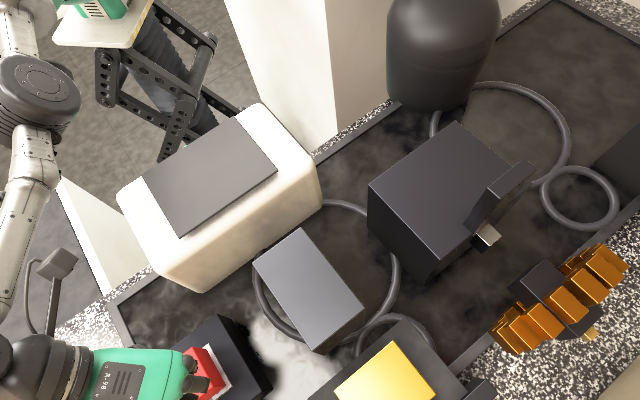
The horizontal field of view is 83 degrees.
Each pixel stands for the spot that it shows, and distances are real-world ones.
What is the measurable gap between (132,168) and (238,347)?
168.4 cm

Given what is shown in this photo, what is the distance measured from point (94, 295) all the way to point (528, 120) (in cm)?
98.1

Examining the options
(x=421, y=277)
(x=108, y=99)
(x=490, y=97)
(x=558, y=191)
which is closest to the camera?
(x=421, y=277)

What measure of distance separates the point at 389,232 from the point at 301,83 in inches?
34.86

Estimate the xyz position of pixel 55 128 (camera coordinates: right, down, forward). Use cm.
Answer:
(-34.2, -9.2, 46.9)

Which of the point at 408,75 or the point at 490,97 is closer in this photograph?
the point at 408,75

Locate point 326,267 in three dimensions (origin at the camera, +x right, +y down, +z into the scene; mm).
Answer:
(9, 95, 510)

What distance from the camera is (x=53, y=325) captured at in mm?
345

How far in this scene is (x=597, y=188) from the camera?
0.682 metres

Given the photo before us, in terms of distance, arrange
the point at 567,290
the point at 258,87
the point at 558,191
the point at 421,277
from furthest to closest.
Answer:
the point at 258,87 > the point at 558,191 > the point at 421,277 > the point at 567,290

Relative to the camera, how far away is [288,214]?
0.653 m

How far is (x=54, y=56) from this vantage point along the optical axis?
239.9cm

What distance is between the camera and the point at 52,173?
429mm

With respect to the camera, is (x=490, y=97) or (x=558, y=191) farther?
(x=490, y=97)

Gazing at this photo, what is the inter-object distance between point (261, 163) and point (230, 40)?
2.015 meters

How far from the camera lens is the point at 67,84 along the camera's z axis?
482mm

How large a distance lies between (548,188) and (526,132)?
13.4 centimetres

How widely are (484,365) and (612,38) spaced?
78.8 centimetres

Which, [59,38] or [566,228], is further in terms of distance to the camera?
[59,38]

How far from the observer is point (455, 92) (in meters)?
0.733

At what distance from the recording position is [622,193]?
0.673m

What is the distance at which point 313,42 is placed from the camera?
3.376 feet

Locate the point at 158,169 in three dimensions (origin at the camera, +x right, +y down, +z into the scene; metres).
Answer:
(-0.261, -0.049, 0.587)
